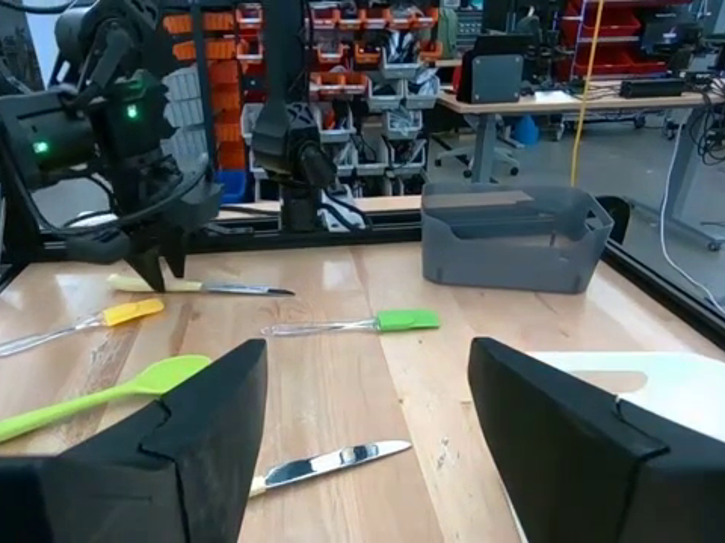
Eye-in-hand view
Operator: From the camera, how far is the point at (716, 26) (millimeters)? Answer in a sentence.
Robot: Relative to the camera, the point at (716, 26) sits at a depth of 4032 millimeters.
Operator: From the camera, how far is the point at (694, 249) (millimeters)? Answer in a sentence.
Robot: The point at (694, 249) has a depth from the camera of 2736 millimeters.
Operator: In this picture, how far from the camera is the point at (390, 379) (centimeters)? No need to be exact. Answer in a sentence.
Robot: The depth of the point at (390, 379) is 42 centimeters.
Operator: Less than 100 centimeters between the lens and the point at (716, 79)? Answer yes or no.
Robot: no
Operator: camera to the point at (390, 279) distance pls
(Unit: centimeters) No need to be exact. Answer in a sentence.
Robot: The point at (390, 279) sits 57 centimeters from the camera.
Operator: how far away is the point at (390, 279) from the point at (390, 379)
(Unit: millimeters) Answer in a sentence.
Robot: The distance from the point at (390, 379) to the point at (390, 279) is 176 millimeters.
